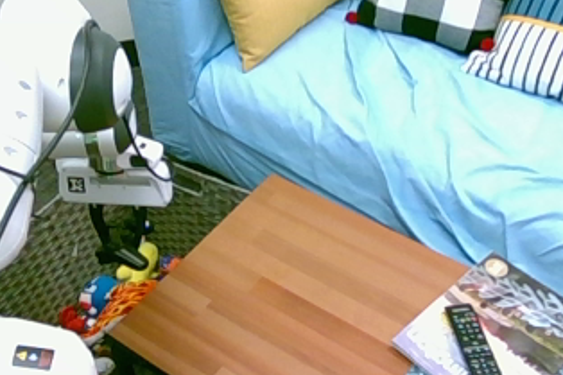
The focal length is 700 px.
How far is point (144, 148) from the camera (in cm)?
119.8
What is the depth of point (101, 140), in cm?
106.0
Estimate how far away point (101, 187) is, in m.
1.234
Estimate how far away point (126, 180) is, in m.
1.222
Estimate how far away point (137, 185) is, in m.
1.222
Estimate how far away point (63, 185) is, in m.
1.242
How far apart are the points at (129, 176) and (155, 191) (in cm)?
5.0
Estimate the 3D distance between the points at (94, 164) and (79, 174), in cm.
5.7
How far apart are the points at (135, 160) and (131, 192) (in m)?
0.073
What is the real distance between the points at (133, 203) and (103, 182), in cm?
6.5
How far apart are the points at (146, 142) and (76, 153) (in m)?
0.170
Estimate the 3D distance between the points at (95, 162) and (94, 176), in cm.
5.2
